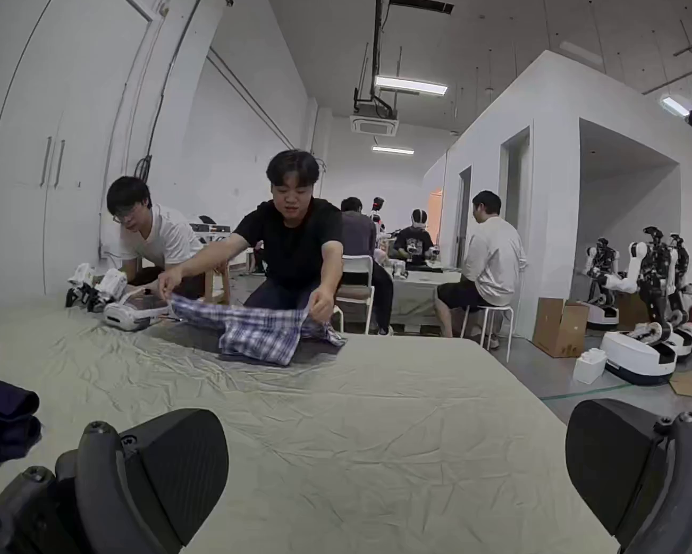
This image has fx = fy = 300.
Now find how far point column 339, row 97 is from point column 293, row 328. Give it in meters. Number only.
9.58
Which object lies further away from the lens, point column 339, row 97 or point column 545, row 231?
point column 339, row 97
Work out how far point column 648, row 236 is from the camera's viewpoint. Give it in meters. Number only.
2.71
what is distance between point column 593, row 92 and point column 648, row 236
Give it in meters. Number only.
2.27
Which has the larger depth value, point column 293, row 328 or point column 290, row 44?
point column 290, row 44
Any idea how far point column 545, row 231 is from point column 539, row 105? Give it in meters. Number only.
1.42
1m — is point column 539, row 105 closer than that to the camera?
No.
